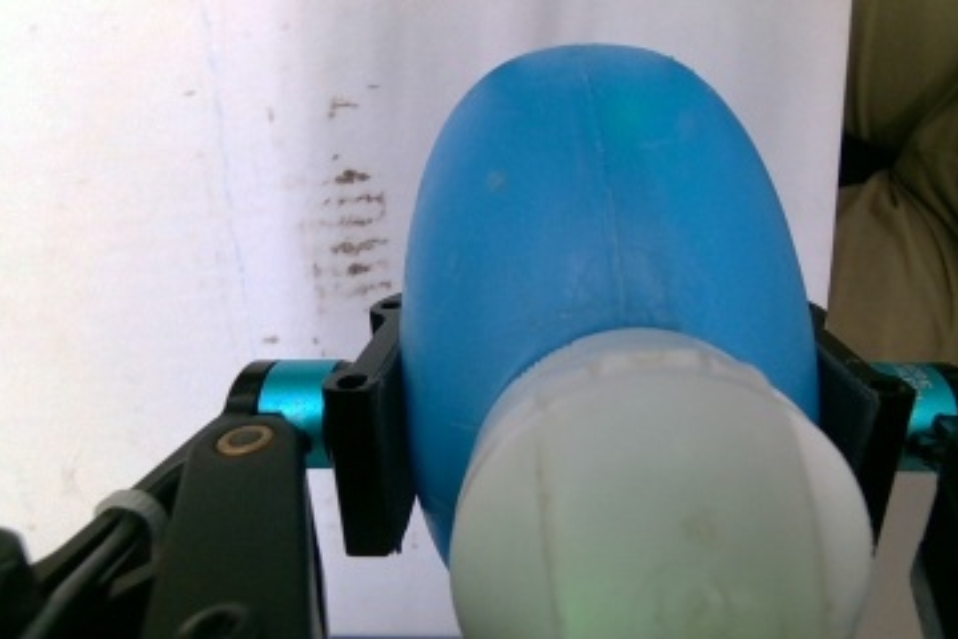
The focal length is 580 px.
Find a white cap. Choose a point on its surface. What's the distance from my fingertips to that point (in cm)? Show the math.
Where the fingertips would meet: pixel (589, 358), depth ≈ 11.4 cm
White cap: pixel (663, 520), depth ≈ 5.3 cm
Forward = object depth - fingertip depth = 5.3 - 11.4 = -6.1 cm
Right of the fingertips ≈ 0.2 cm
Down from the fingertips ≈ 1.1 cm
Distance = √(forward² + right² + down²) = √((-6.1)² + 0.2² + 1.1²) = 6.2 cm
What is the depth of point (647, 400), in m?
0.060
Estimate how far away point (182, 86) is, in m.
0.272
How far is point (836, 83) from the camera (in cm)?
27.0
